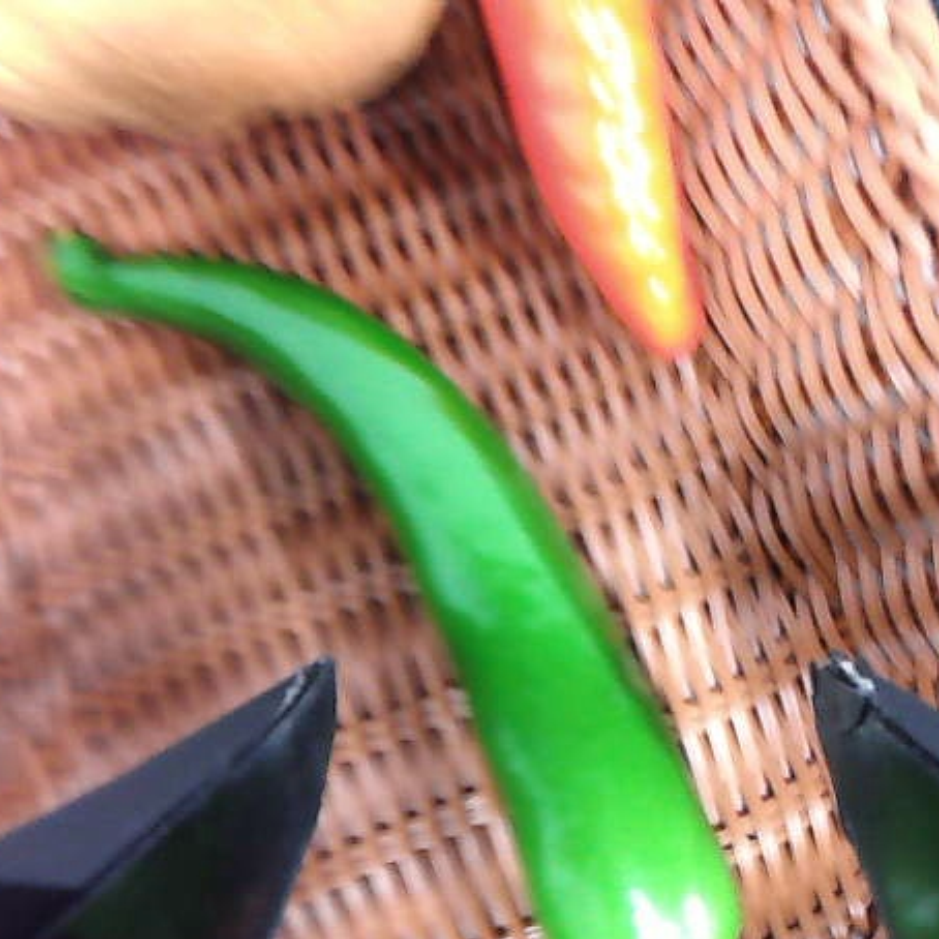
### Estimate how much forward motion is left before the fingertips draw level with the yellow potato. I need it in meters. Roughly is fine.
Estimated 0.04 m.

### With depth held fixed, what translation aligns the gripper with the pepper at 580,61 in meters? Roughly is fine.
Adjust 0.00 m to the right and 0.08 m up.

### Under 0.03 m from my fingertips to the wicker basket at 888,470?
nope

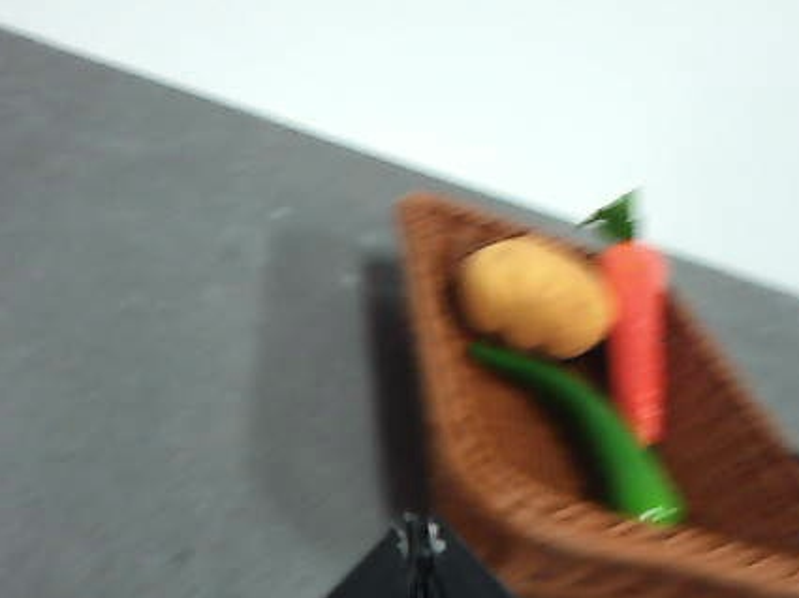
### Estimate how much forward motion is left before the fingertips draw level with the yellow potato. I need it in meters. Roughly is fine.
Estimated 0.35 m.

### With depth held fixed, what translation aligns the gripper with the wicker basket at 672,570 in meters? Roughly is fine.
Adjust 0.09 m to the right and 0.10 m down.

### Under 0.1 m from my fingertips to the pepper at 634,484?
nope

